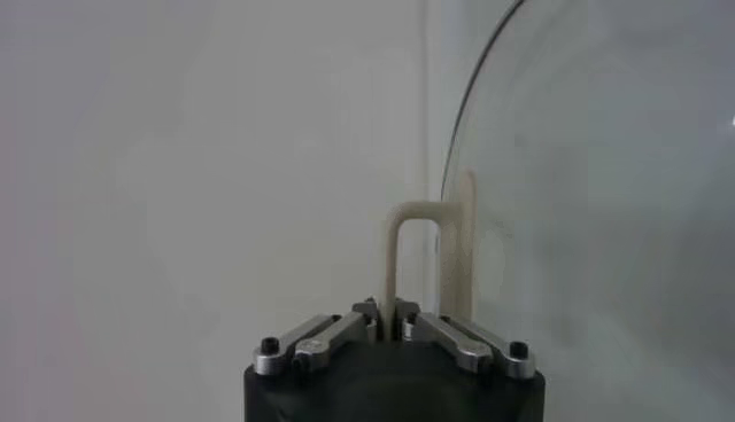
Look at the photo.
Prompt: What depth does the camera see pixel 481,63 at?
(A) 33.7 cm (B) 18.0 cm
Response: A

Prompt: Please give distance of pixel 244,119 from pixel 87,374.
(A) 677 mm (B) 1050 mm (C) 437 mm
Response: C

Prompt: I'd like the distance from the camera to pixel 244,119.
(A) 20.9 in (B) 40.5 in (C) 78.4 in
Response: A

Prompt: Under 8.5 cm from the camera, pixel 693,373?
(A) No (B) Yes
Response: A

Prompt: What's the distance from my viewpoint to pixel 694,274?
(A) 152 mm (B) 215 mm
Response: A

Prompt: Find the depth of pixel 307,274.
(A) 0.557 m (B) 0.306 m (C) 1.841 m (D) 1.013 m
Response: A

